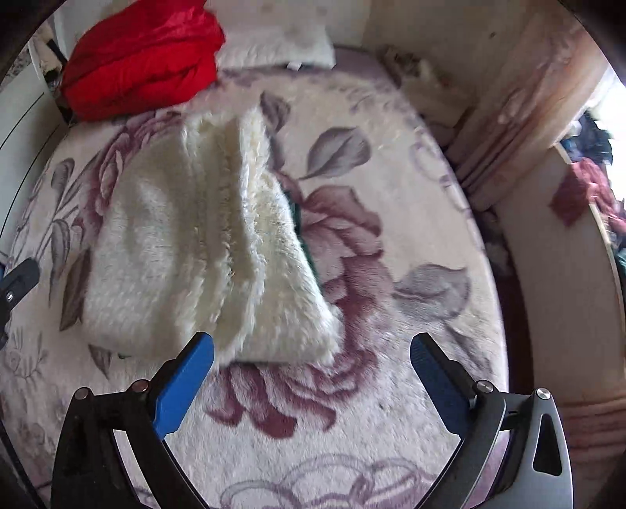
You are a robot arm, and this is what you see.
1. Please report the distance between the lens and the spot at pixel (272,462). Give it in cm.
28
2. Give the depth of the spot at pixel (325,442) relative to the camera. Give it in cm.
31
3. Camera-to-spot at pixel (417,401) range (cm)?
35
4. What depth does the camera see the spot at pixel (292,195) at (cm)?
49
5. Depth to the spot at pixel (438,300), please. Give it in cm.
45
